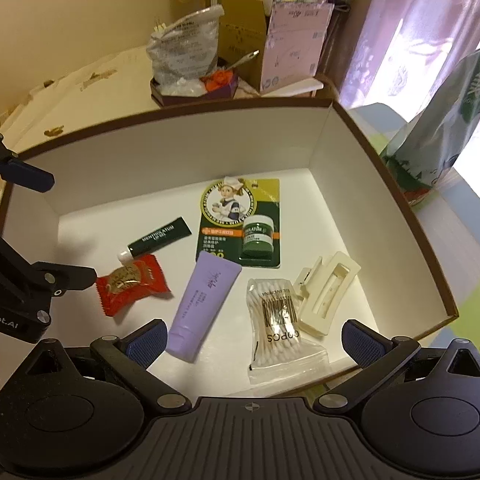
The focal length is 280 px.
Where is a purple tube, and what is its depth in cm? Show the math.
Position in the image: (212, 279)
Opposite edges: (181, 300), (216, 314)
Span in the image = sqrt((216 - 181)**2 + (314 - 300)**2) = 38 px
Actual span ~ 3.6 cm
Depth = focal length * actual span / span in the image = 280 * 3.6 / 38 = 26.5 cm
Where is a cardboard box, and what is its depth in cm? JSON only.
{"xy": [288, 44], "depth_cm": 82.2}
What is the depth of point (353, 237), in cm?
28.9
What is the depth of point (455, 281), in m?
0.31
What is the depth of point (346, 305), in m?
0.28
